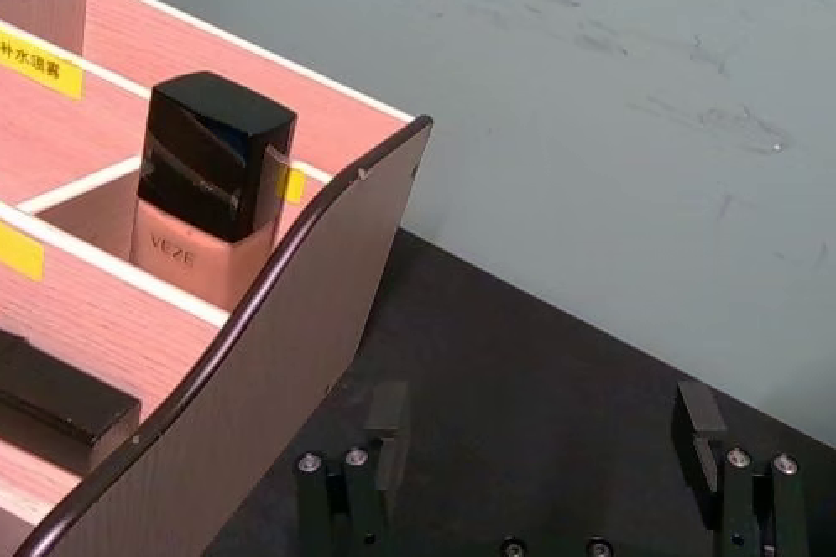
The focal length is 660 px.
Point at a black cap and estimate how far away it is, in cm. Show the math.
Location: (219, 136)
Edges: (203, 230), (228, 81)
Size in the image = sqrt((228 - 203)^2 + (230 - 81)^2) = 151 px
Real size ≈ 4.8 cm
Distance = focal length * real size / size in the image = 660 * 4.8 / 151 = 21.0 cm
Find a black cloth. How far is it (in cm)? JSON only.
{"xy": [539, 416], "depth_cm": 34.3}
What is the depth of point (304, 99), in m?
0.276
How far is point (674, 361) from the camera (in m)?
0.444
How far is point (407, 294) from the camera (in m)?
0.392
